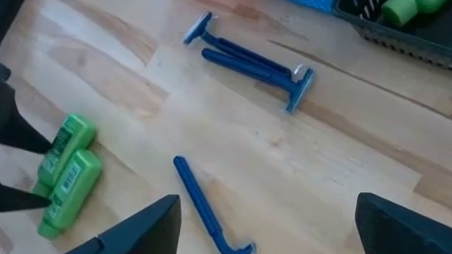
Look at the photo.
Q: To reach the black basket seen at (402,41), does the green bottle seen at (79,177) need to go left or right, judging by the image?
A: Right
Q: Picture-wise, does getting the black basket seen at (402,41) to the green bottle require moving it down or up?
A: Down
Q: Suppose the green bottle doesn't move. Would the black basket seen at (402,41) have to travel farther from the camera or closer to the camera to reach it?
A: Farther
